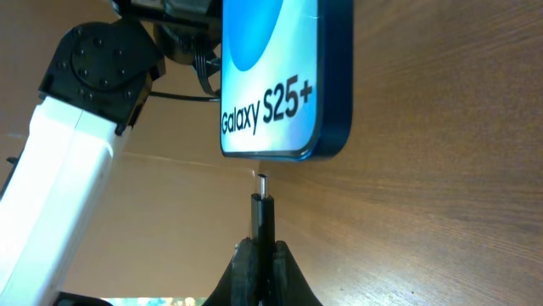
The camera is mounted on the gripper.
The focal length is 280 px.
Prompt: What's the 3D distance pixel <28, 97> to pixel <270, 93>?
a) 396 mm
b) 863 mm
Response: b

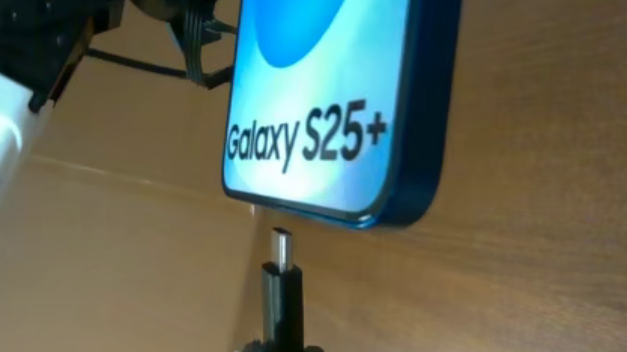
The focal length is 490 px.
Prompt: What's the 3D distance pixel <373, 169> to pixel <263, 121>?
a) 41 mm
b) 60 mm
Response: a

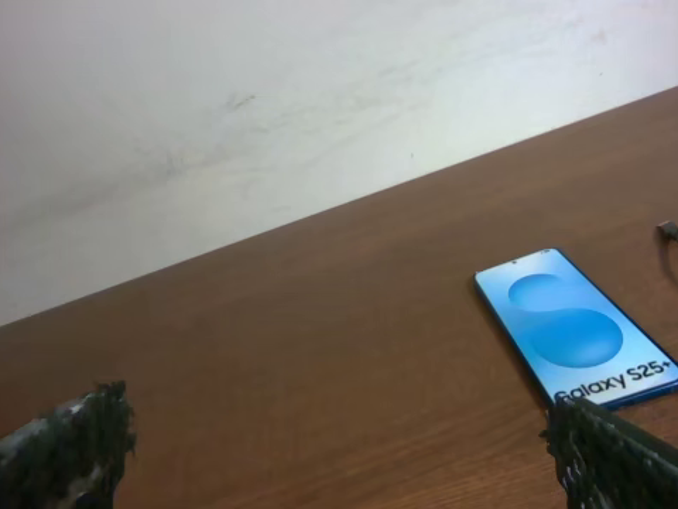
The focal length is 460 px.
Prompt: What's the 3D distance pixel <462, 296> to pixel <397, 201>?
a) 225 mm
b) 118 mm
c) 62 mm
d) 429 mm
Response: a

